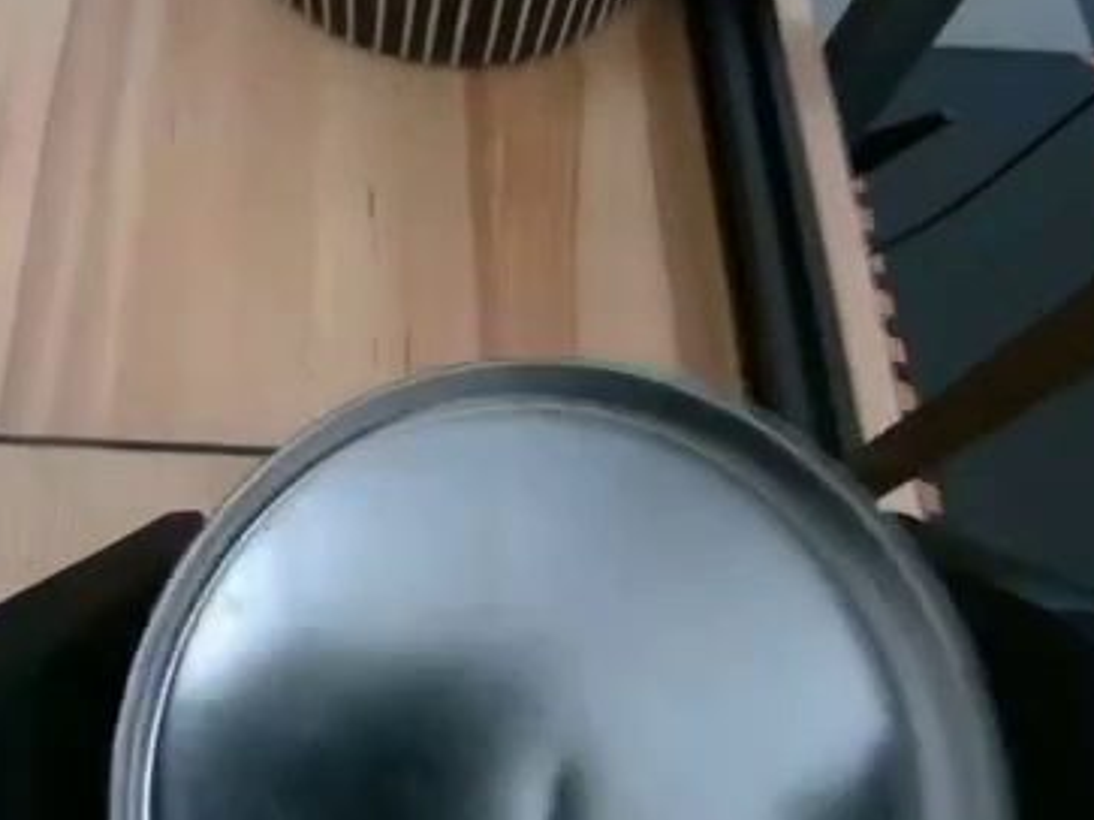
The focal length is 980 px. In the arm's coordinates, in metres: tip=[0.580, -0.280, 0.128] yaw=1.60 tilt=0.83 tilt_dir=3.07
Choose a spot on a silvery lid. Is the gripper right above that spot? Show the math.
Silvery lid: pixel (553, 646)
Where the gripper would land: (558, 543)
Offset right in the picture ~ -0.006 m
Offset up in the picture ~ -0.017 m
Picture right, in the arm's axes = (cos(yaw), sin(yaw)) = (cos(1.60), sin(1.60)) = (-0.029, 1.000)
Picture up, in the arm's axes = (-sin(yaw), cos(yaw)) = (-1.000, -0.029)
Move = offset right * picture right + offset up * picture up = -0.006 * (-0.029, 1.000) + (-0.017) * (-1.000, -0.029) = (0.017, -0.006) m
Target = tip + move = (0.580, -0.280) + (0.017, -0.006) = (0.597, -0.286) m
Distance to move = sqrt(0.017**2 + (-0.006)**2) = 0.018 m
Lined up (within 0.02 m)? 0.018 < 0.02, so yes
